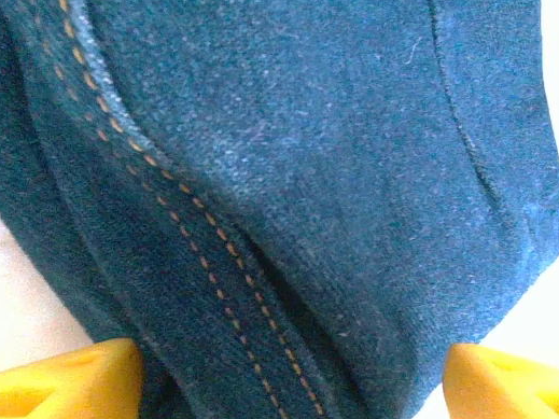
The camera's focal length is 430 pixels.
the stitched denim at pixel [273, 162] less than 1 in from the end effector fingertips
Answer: No.
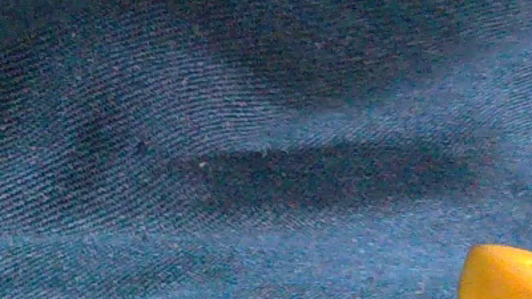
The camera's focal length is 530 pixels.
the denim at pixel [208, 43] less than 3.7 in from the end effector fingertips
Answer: Yes.
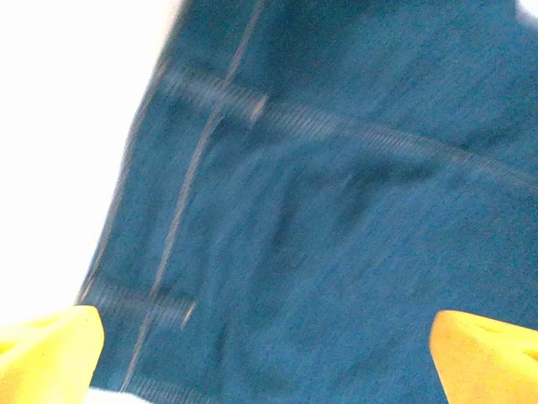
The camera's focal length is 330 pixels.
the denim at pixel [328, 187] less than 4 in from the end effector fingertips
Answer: No.
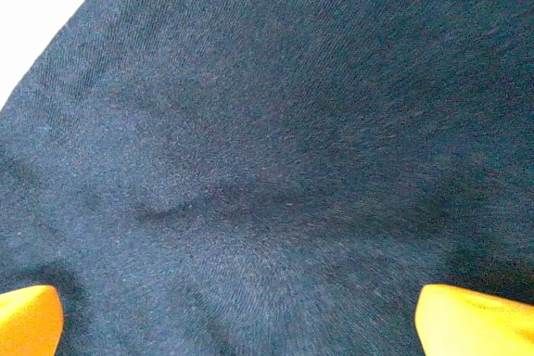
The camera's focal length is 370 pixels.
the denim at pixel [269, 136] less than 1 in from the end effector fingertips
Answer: No.
